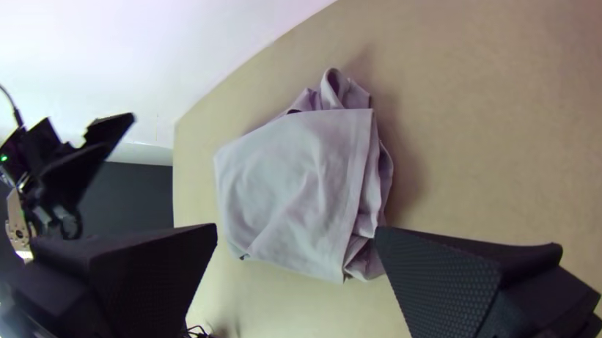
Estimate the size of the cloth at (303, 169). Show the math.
Actual size ≈ 21.1 cm
Opposite edges: (297, 98), (313, 276)
Apparent size = √((313 − 297)² + (276 − 98)²) = 179 px
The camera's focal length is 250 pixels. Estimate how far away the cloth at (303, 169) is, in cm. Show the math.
Distance = focal length × actual size ÷ apparent size = 250 × 21.1 ÷ 179 = 29.5 cm
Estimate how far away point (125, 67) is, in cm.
43.5
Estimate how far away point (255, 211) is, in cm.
35.3
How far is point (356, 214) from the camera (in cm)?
22.7
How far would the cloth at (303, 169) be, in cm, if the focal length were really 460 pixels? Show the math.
Distance = focal length × actual size ÷ apparent size = 460 × 21.1 ÷ 179 = 54.2 cm
